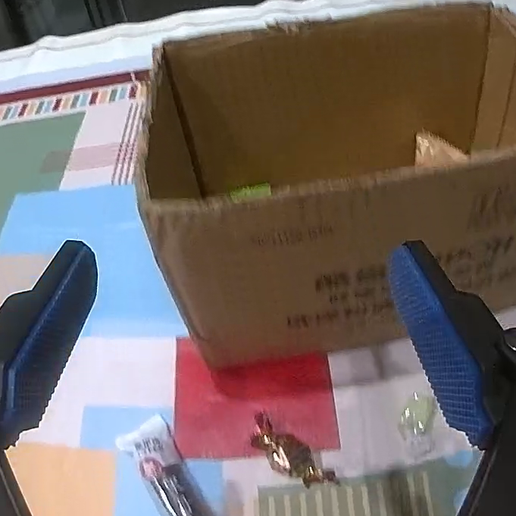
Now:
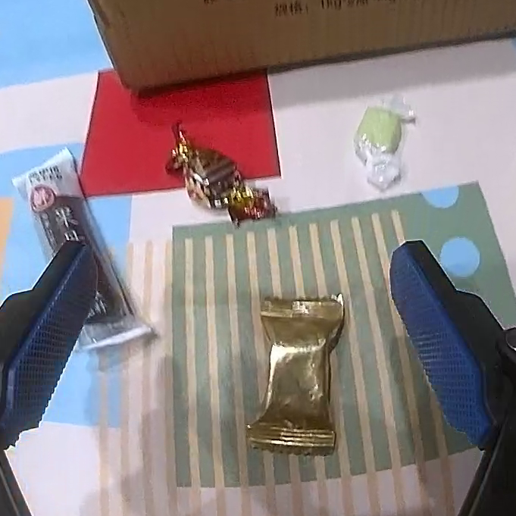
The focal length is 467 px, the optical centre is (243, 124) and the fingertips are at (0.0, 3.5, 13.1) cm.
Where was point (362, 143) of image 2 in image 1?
[404, 422]
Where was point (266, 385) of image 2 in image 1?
out of view
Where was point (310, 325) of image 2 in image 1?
out of view
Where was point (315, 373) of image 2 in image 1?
out of view
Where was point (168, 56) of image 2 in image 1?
[250, 351]
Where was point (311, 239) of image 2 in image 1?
[363, 497]
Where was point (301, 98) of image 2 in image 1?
[355, 379]
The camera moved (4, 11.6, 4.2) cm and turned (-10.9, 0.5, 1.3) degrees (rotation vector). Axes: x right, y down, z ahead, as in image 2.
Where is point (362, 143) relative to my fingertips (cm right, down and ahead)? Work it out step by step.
Match in image 1: (404, 422)
Lens distortion: too large to triangulate
Depth by eye ≈ 20.0 cm
Right of the camera = (x - centre x) × depth / focal length = (362 - 243) × 20.0 / 467 = 5.1 cm
Down from the camera = (y - centre y) × depth / focal length = (143 - 124) × 20.0 / 467 = 0.8 cm
Offset = (right, down, depth) - fingertips = (5.1, 0.8, 20.0) - (0.0, 3.5, 13.1) = (5.1, -2.7, 6.9) cm
Between the fingers? no
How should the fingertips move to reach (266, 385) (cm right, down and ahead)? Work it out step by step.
Match in image 1: out of view, so can't triangulate
Depth by eye ≈ 13.9 cm
Right of the camera ≈ 0.8 cm
Down from the camera ≈ 8.7 cm
Offset = (right, down, depth) - fingertips = (0.8, 8.7, 13.9) - (0.0, 3.5, 13.1) = (0.8, 5.2, 0.8) cm
Between the fingers? no
